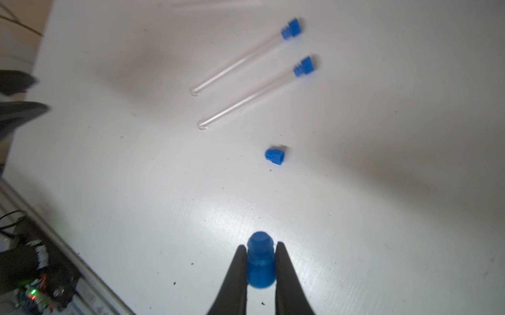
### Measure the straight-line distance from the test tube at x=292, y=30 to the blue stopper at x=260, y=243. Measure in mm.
210 millimetres

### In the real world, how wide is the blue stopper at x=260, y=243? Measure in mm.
13 millimetres

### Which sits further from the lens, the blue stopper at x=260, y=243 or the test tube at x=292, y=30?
the test tube

